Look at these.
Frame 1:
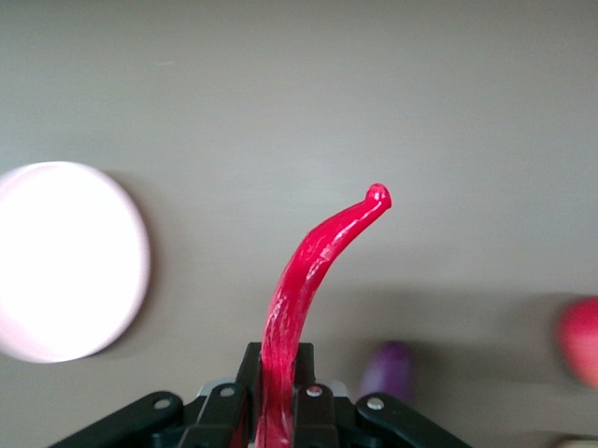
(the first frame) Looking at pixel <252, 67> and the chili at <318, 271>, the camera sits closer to the chili at <318, 271>.
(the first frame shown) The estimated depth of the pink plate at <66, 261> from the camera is 14.5in.
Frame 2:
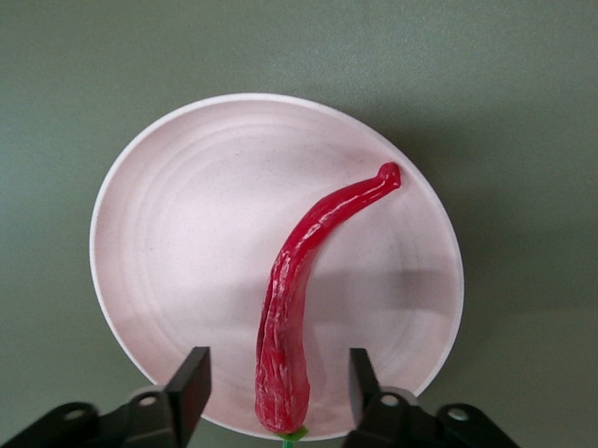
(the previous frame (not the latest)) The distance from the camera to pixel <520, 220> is 12.3in.
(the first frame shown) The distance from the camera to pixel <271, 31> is 13.5in.
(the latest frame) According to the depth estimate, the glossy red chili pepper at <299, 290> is 7.5in from the camera.
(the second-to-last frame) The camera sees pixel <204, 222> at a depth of 14.0in.
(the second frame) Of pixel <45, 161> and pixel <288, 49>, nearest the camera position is pixel <288, 49>.
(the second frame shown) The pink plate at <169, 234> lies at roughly 7.9in from the camera.
